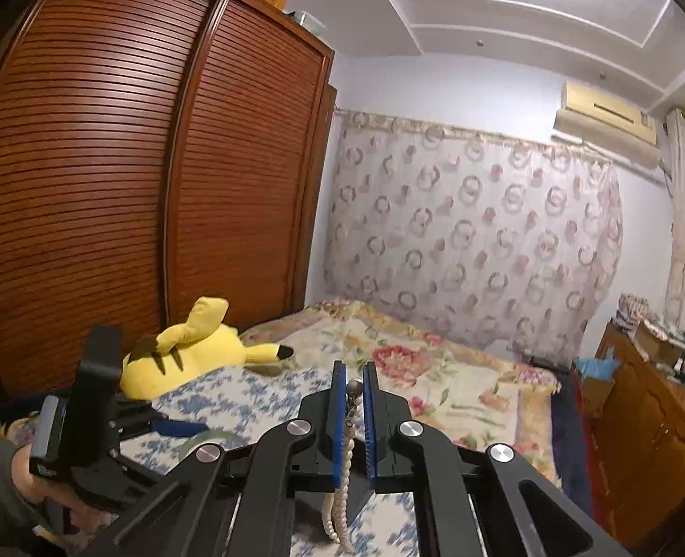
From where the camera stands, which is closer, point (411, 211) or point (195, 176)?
point (195, 176)

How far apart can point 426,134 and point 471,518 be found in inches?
90.20

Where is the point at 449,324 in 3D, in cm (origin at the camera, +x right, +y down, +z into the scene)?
(80.7, 33.9, 207.8)

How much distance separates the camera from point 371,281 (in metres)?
2.329

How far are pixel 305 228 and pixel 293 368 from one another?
82.8 cm

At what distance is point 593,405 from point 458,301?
1250 millimetres

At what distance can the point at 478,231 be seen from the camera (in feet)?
6.178

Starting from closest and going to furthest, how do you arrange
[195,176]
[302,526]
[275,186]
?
1. [302,526]
2. [195,176]
3. [275,186]

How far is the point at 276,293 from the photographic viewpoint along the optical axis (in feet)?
4.716

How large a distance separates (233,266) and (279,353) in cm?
46.6

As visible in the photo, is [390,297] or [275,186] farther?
[390,297]

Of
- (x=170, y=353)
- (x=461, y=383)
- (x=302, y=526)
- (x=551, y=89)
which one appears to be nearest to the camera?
(x=302, y=526)

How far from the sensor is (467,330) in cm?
201.6

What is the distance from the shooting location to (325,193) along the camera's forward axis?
235.5 centimetres

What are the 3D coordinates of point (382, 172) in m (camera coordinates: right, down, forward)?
(0.299, -0.824, 2.147)

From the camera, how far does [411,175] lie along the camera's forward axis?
2.047m

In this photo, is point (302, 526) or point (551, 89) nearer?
point (302, 526)

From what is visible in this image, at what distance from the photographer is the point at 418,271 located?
83.97 inches

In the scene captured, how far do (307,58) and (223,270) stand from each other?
3.475 feet

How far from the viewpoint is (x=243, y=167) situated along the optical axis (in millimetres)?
1037

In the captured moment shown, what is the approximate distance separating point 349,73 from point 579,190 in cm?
210.6

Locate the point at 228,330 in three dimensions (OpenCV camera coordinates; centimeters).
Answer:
(-34.1, 15.1, 81.6)

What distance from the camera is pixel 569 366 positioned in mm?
1592
